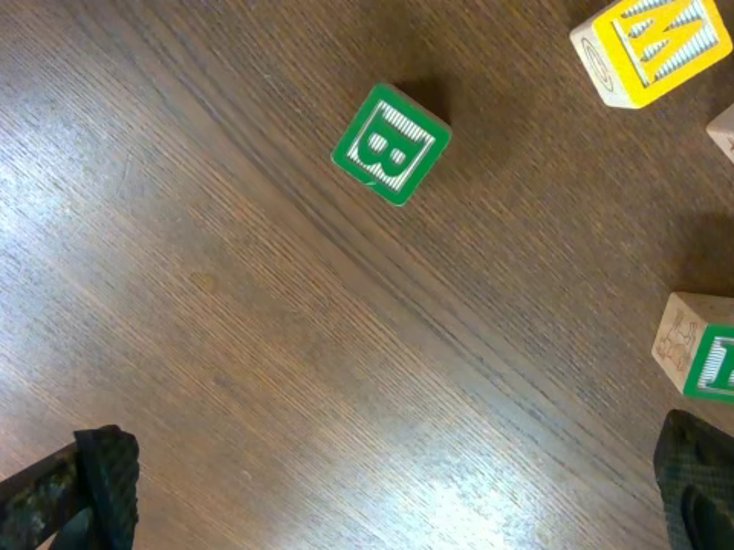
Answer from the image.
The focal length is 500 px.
[request] Which side of the gripper, left or right, faces toward the wooden cube at (725,346) in the camera image?
[reply] right
[request] To slide the wooden cube at (725,346) toward the centre of the photo, which side of it should I push, left or right?
[reply] right
